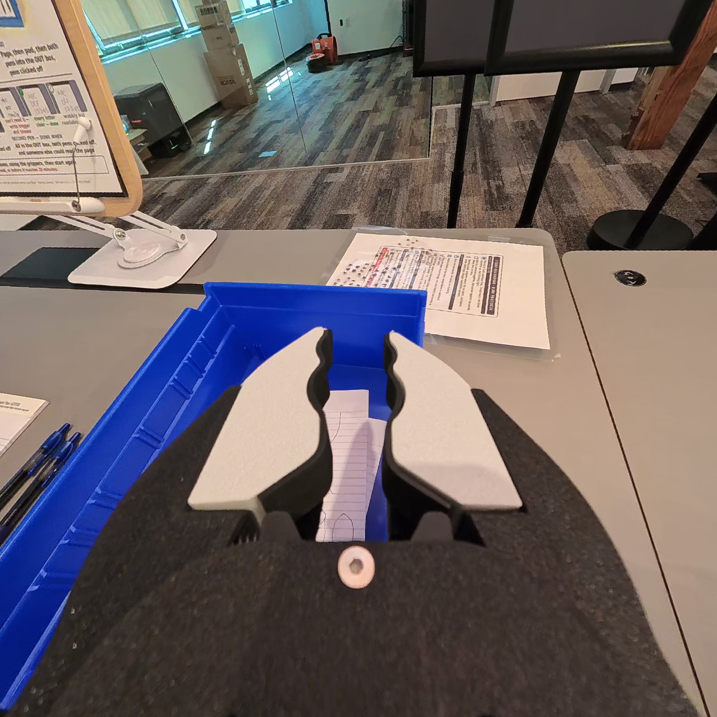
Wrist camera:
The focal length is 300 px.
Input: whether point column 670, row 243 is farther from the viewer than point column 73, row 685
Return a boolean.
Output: true
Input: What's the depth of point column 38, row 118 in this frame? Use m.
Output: Point column 38, row 118 sits about 0.3 m away.
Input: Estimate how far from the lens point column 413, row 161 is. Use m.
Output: 2.4 m.
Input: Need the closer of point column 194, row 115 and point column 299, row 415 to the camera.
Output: I'd say point column 299, row 415.
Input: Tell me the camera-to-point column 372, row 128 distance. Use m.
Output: It's about 3.0 m away.
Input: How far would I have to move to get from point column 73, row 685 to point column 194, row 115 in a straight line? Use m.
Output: It comes to 5.6 m.
